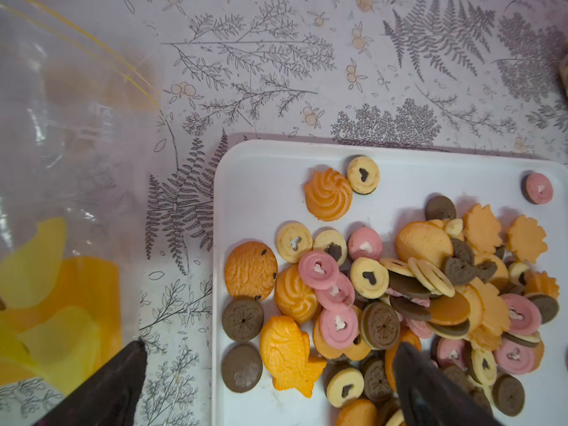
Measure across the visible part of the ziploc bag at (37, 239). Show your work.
Actual size ≈ 24.1 cm
Edges: (37, 3), (37, 376)
Size in pixels = 376 - 3 = 373 px
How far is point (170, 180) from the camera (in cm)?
19.3
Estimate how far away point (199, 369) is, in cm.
18.0
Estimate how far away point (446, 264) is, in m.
0.198
